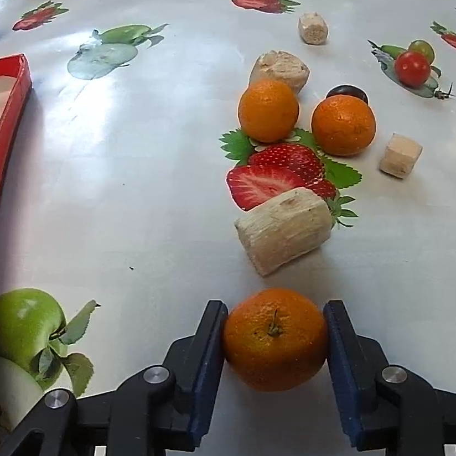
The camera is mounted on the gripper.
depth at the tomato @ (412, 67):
10 inches.
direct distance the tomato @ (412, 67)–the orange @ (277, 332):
10 inches.
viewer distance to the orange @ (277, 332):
4 inches.
